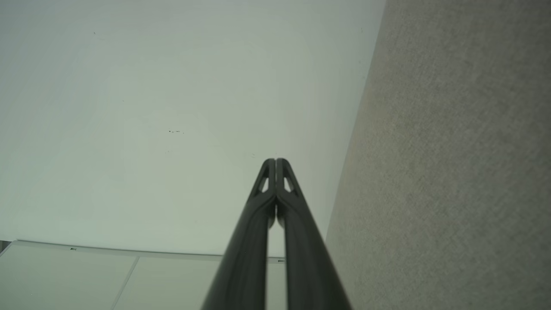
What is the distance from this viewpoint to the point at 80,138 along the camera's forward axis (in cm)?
71.0

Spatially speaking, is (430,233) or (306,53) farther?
(306,53)

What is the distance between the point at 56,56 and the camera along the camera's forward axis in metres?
0.549

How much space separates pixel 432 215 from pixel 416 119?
9.2cm

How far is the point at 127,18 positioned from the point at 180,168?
1.546ft

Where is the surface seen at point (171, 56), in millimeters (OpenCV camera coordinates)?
(-270, -250, 540)

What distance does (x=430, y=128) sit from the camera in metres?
0.189

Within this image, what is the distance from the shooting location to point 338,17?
467 mm

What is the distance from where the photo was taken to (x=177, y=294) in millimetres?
817

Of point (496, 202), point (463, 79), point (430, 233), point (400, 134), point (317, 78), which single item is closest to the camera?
point (496, 202)

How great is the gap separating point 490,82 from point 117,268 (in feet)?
4.054

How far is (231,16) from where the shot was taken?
478mm

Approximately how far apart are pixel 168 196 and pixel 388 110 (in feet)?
2.823

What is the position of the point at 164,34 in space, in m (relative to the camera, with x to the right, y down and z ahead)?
(-0.273, -0.292, 0.510)

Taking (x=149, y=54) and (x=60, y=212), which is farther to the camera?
(x=60, y=212)

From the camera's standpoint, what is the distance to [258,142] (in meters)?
0.680

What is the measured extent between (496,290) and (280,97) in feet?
1.760

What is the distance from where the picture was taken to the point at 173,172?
778 millimetres

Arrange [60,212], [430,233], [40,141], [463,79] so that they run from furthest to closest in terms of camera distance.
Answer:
[60,212] → [40,141] → [430,233] → [463,79]

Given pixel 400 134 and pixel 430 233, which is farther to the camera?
pixel 400 134

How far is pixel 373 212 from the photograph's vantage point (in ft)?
0.981

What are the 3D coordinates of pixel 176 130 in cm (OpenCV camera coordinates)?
(-31.5, -7.1, 67.2)

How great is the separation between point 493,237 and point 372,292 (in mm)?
224
